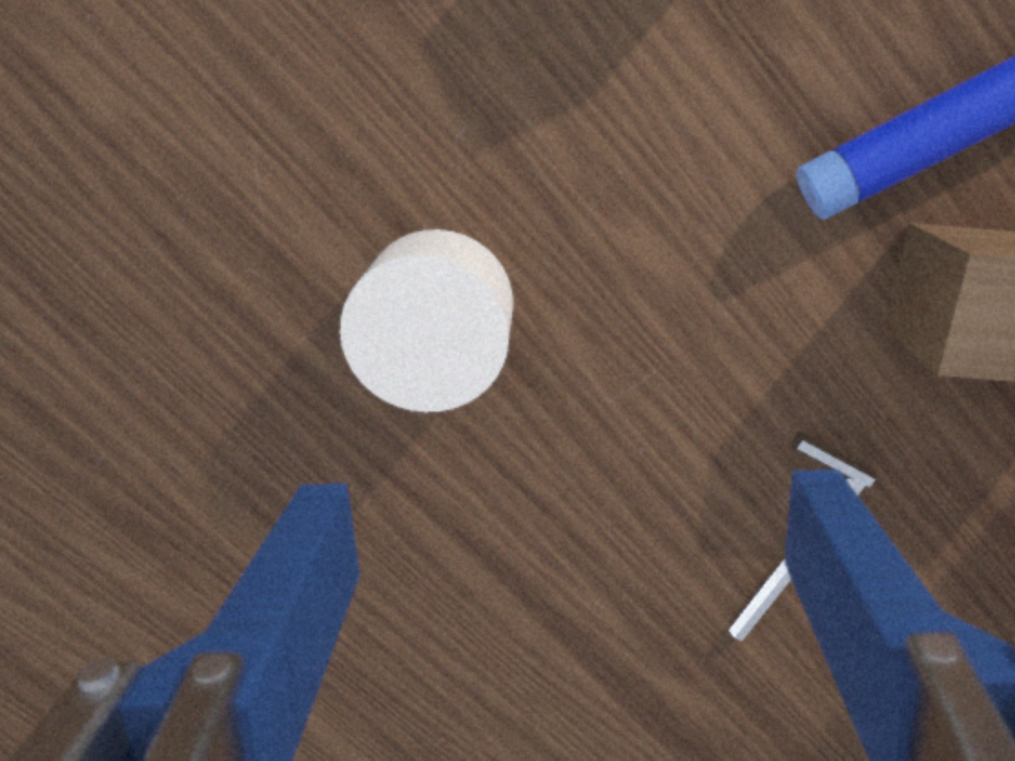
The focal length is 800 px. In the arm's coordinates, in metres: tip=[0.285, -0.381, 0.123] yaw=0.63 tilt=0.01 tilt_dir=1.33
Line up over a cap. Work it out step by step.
Cap: at (429, 321)
Spot straight below the gripper: (562, 331)
Error right in the image ~ -0.038 m
Error up in the image ~ 0.015 m
Image right, in the arm's axes = (cos(yaw), sin(yaw)) = (cos(0.63), sin(0.63)) = (0.808, 0.589)
Image up, in the arm's axes = (-sin(yaw), cos(yaw)) = (-0.589, 0.808)
Move = error right * image right + error up * image up = -0.038 * (0.808, 0.589) + 0.015 * (-0.589, 0.808) = (-0.040, -0.010) m
Goal = tip + move = (0.285, -0.381) + (-0.040, -0.010) = (0.245, -0.391) m
Distance to move = sqrt((-0.040)**2 + (-0.010)**2) = 0.041 m
Already lined up (within 0.02 m)? 0.041 >= 0.02, so no
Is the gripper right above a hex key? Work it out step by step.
Hex key: at (779, 576)
Spot straight below the gripper: (562, 331)
Error right in the image ~ 0.076 m
Error up in the image ~ -0.095 m
Image right, in the arm's axes = (cos(yaw), sin(yaw)) = (cos(0.63), sin(0.63)) = (0.808, 0.589)
Image up, in the arm's axes = (-sin(yaw), cos(yaw)) = (-0.589, 0.808)
Move = error right * image right + error up * image up = 0.076 * (0.808, 0.589) + (-0.095) * (-0.589, 0.808) = (0.117, -0.032) m
Goal = tip + move = (0.285, -0.381) + (0.117, -0.032) = (0.402, -0.413) m
Distance to move = sqrt(0.117**2 + (-0.032)**2) = 0.121 m
Lined up (within 0.02 m)? 0.121 >= 0.02, so no
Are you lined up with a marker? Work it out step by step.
Marker: at (968, 113)
Spot straight below the gripper: (562, 331)
Error right in the image ~ 0.115 m
Error up in the image ~ 0.067 m
Image right, in the arm's axes = (cos(yaw), sin(yaw)) = (cos(0.63), sin(0.63)) = (0.808, 0.589)
Image up, in the arm's axes = (-sin(yaw), cos(yaw)) = (-0.589, 0.808)
Move = error right * image right + error up * image up = 0.115 * (0.808, 0.589) + 0.067 * (-0.589, 0.808) = (0.053, 0.122) m
Goal = tip + move = (0.285, -0.381) + (0.053, 0.122) = (0.338, -0.259) m
Distance to move = sqrt(0.053**2 + 0.122**2) = 0.133 m
Lined up (within 0.02 m)? 0.133 >= 0.02, so no
